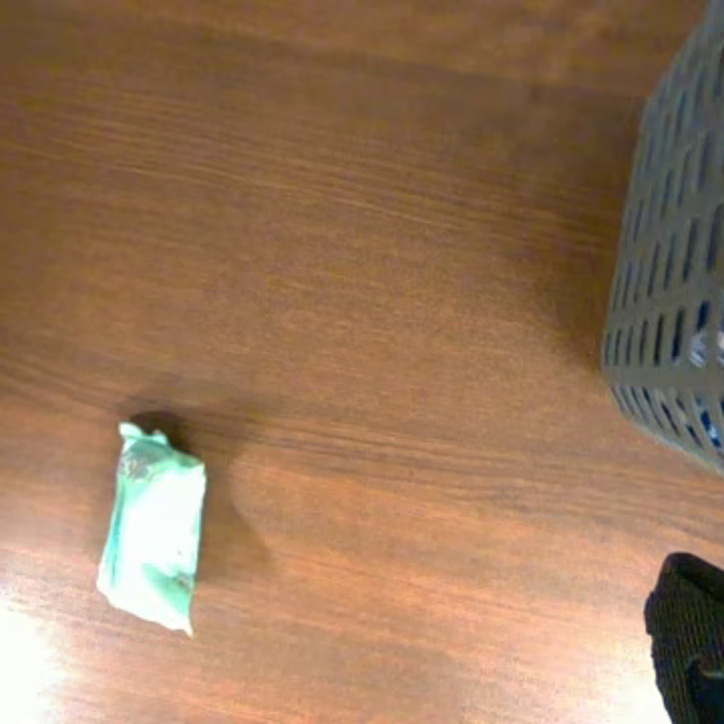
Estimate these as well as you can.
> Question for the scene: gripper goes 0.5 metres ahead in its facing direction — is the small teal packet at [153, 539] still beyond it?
no
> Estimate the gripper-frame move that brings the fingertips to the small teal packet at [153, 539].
Shift 109 millimetres left, 201 millimetres down and 241 millimetres forward.
